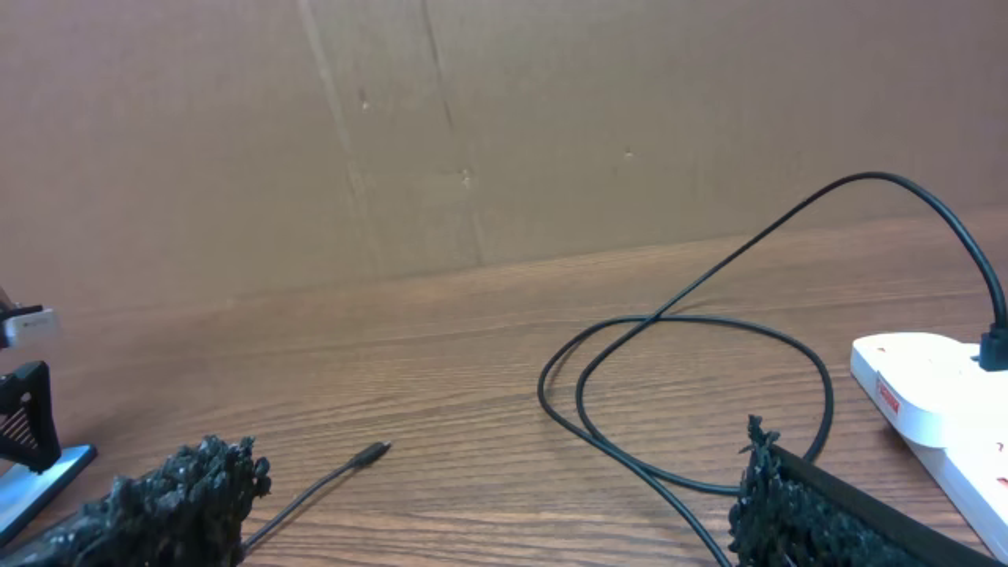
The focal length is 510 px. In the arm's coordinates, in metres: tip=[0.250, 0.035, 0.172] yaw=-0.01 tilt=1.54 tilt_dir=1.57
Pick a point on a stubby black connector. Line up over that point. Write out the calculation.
Stubby black connector: pixel (996, 339)
Going straight down, the gripper lands: below the picture
Offset right in the picture ≈ 0.240 m
Offset up in the picture ≈ 0.157 m
Picture right, in the arm's axes = (cos(yaw), sin(yaw)) = (cos(-0.01), sin(-0.01)) = (1.000, -0.010)
Picture up, in the arm's axes = (-sin(yaw), cos(yaw)) = (0.010, 1.000)
Move = offset right × picture right + offset up × picture up = 0.240 × (1.000, -0.010) + 0.157 × (0.010, 1.000) = (0.242, 0.155) m
Goal = tip + move = (0.250, 0.035) + (0.242, 0.155) = (0.492, 0.190) m
Distance to move = √(0.242² + 0.155²) = 0.287 m
Lined up before moving (within 0.02 m)? 0.287 ≥ 0.02, so no
